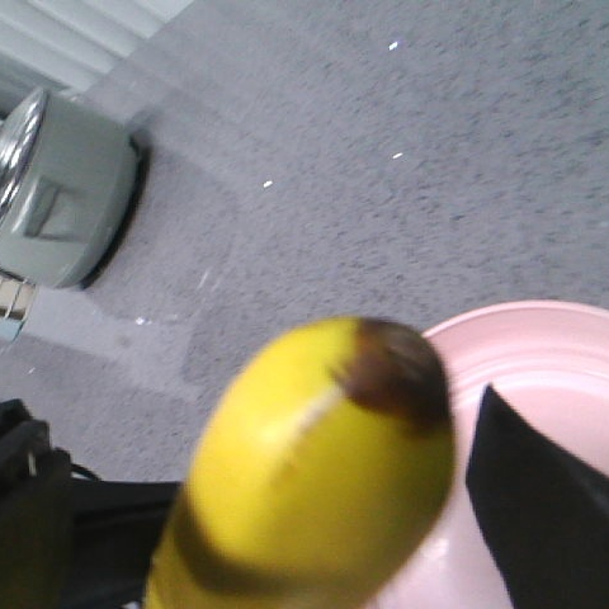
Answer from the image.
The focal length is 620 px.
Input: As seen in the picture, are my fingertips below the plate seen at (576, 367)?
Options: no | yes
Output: yes
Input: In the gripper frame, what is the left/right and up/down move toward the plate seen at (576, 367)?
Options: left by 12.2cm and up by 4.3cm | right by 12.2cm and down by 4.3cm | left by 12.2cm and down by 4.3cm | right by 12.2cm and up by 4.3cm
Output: right by 12.2cm and down by 4.3cm
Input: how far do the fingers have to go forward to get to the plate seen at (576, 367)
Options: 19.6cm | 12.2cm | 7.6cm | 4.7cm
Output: 12.2cm
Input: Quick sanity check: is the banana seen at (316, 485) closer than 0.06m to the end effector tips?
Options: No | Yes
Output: Yes
